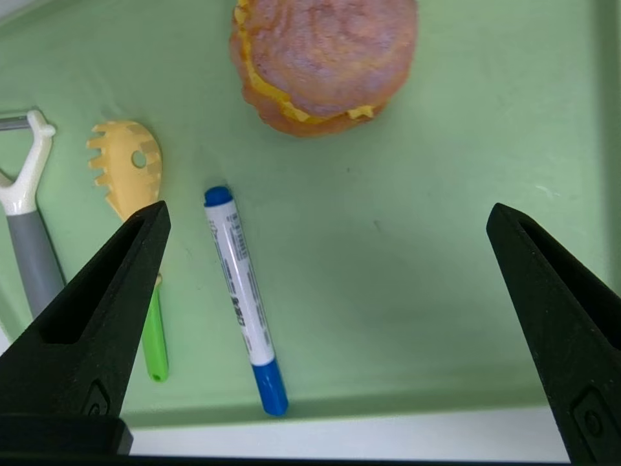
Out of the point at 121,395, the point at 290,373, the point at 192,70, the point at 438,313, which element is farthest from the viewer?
the point at 290,373

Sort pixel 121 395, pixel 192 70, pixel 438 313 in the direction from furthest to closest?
pixel 438 313
pixel 192 70
pixel 121 395

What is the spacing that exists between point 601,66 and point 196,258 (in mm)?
217

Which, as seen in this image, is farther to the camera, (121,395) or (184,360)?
(184,360)

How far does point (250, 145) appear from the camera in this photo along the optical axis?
0.22 meters

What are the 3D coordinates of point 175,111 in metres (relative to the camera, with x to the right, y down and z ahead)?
(-0.071, -0.064, 0.218)

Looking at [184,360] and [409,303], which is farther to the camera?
[184,360]

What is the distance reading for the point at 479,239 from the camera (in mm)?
213

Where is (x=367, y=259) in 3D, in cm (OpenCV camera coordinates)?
(3.1, 1.4, 22.8)

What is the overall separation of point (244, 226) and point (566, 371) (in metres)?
0.18

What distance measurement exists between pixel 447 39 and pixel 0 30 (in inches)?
8.97

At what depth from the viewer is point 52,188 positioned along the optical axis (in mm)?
250

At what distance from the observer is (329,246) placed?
22.9cm

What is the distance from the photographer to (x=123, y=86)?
0.717ft

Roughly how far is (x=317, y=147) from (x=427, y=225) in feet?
0.22

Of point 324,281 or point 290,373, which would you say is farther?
point 290,373

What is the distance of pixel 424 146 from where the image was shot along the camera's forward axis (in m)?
0.20

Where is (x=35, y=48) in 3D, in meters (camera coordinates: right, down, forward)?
(-0.150, -0.100, 0.220)

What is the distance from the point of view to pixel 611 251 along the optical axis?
203 millimetres

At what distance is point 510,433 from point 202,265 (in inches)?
8.17

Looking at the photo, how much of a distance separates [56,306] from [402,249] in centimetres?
17.4

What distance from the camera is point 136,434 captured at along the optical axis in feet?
1.05

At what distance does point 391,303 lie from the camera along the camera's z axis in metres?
0.23
